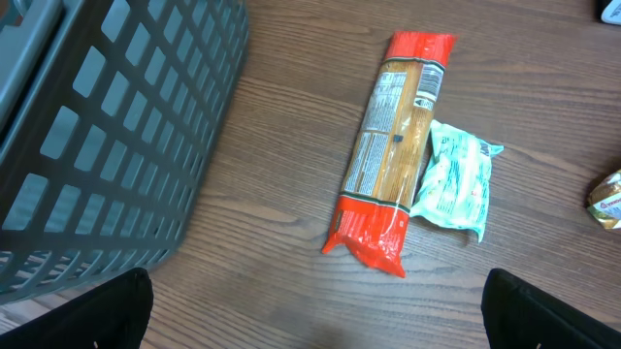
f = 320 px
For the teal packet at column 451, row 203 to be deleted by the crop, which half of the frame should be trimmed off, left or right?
right
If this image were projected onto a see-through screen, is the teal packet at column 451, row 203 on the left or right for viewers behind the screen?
left
